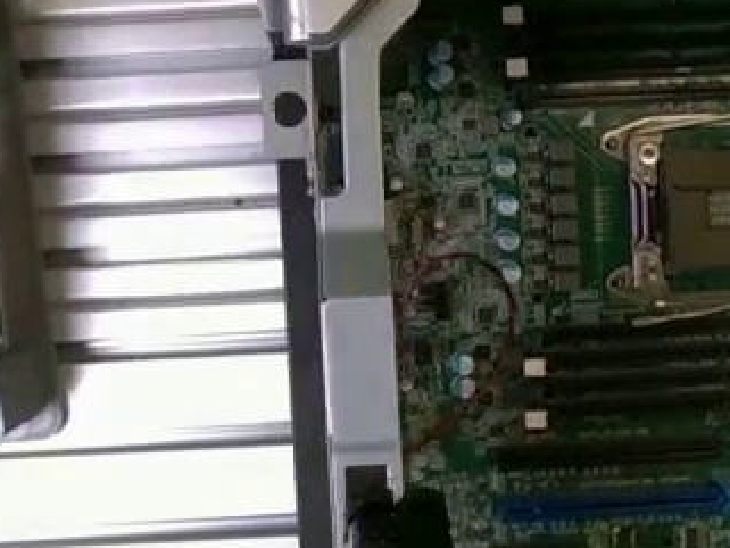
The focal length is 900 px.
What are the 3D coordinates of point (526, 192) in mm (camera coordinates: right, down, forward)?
(64, -33, 362)

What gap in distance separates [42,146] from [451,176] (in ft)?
0.561

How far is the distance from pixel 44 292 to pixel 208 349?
7.3cm

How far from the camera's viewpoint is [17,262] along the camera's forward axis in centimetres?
35.8

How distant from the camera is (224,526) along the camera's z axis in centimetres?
37.7

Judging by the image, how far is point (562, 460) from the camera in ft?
1.194

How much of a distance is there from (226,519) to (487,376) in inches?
4.95

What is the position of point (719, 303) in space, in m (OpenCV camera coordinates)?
(0.143, 0.012, 0.366)

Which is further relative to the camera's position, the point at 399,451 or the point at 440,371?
the point at 440,371

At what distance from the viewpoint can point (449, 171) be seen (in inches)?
14.18

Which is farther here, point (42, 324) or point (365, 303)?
point (42, 324)

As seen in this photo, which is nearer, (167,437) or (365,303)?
(365,303)

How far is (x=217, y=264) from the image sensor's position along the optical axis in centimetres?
37.4

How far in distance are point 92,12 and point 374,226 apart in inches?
8.21

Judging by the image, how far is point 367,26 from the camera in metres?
0.224

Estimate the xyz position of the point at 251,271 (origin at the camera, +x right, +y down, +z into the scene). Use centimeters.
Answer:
(-4.8, -0.1, 37.5)

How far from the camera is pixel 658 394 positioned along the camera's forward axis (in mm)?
365

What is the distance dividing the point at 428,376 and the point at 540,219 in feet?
0.253

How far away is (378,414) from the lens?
212 mm

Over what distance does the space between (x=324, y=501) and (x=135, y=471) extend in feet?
0.270

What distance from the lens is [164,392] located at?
1.233 feet
